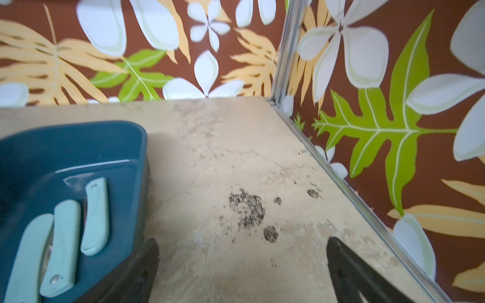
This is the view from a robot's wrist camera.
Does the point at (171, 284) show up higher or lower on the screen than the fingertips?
lower
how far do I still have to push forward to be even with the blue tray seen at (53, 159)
13.8 cm
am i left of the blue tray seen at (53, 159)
no
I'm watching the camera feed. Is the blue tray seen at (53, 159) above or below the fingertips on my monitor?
above
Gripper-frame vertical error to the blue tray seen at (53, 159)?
down 2.5 cm
